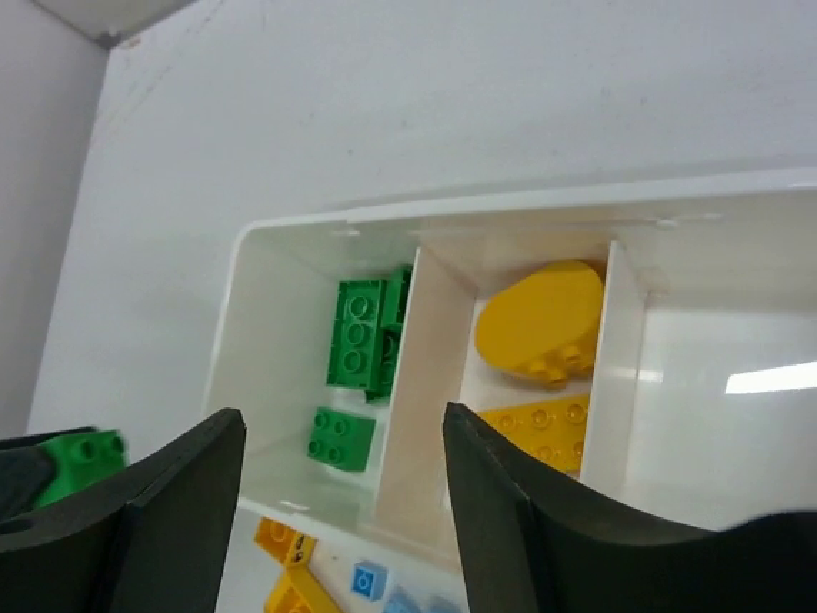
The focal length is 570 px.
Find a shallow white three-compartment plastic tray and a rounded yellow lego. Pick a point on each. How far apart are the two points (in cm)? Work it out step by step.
Shallow white three-compartment plastic tray: pixel (700, 436), depth: about 23.2 cm
Rounded yellow lego: pixel (536, 332), depth: about 24.8 cm
Gap across the image: about 7.7 cm
Depth gap = 24.8 - 23.2 = 1.6 cm
Total distance = sqrt(gap across the image^2 + depth gap^2) = sqrt(7.7^2 + 1.6^2) = 7.9 cm
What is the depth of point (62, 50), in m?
0.710
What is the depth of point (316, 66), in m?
0.434
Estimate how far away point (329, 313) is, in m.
0.350
